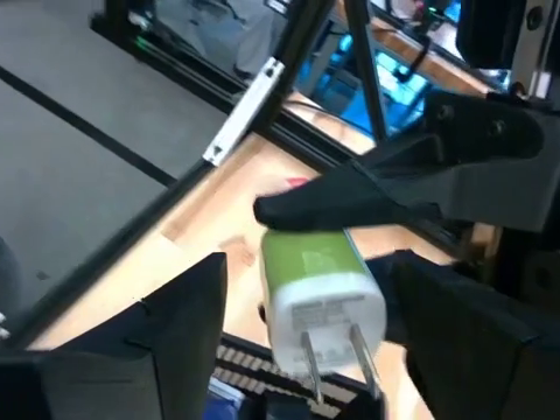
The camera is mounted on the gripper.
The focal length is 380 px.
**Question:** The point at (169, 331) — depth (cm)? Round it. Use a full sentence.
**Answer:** The point at (169, 331) sits 6 centimetres from the camera.

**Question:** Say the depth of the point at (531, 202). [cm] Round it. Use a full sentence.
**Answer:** From the lens, the point at (531, 202) is about 10 centimetres away.

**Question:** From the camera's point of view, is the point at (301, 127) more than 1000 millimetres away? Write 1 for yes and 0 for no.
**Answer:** 0

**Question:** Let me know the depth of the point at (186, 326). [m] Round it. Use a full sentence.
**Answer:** The point at (186, 326) appears at a camera distance of 0.07 metres.

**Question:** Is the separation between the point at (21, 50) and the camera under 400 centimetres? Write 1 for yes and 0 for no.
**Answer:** 1

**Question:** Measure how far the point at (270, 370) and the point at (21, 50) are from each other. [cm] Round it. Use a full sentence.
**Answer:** The direct distance between the point at (270, 370) and the point at (21, 50) works out to 208 centimetres.

